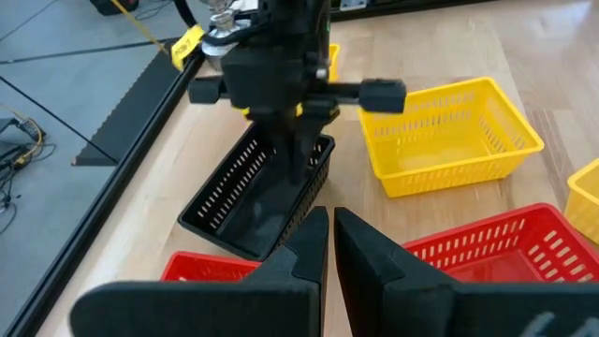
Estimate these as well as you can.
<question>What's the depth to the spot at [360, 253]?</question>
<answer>7.2 cm.</answer>
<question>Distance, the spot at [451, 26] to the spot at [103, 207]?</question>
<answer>61.3 cm.</answer>
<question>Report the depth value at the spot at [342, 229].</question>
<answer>8.9 cm.</answer>
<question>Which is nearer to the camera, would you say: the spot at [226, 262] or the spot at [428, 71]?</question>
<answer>The spot at [226, 262].</answer>
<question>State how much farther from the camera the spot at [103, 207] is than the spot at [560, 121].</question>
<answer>7.1 cm.</answer>
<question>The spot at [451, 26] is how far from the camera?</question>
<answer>50.8 cm.</answer>
